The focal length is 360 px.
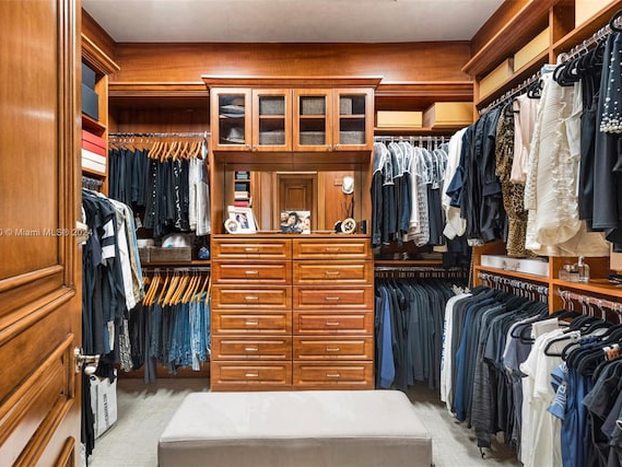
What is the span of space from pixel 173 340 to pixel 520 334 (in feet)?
7.70

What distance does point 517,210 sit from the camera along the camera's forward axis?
6.02ft

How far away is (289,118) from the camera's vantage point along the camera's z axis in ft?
8.90

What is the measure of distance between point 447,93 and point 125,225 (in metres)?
2.61

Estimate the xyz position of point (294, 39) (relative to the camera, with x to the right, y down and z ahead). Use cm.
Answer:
(-14, -165, 306)

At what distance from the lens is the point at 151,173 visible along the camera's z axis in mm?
2836

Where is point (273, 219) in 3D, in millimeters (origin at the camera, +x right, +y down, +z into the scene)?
(-325, -124, 3122)

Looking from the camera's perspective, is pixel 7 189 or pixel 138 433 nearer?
pixel 7 189

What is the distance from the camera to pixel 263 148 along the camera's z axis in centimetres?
272

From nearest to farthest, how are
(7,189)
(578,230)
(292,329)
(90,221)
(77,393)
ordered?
(7,189), (77,393), (578,230), (90,221), (292,329)

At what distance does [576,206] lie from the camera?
1.46 metres

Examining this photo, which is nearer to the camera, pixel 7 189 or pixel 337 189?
pixel 7 189

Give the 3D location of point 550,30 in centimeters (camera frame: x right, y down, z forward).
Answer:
(122, -104, 186)

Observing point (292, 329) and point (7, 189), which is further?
point (292, 329)

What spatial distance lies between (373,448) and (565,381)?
2.81 ft

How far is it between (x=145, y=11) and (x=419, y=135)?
2.35 meters

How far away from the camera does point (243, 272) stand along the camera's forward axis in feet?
8.90

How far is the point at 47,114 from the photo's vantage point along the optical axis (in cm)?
71

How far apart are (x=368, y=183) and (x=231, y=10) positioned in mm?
1651

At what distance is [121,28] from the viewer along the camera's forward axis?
2.87 meters

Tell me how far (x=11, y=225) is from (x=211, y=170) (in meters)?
2.26

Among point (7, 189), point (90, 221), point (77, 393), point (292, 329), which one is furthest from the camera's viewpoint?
point (292, 329)

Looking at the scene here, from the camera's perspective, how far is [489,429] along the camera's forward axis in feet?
6.42
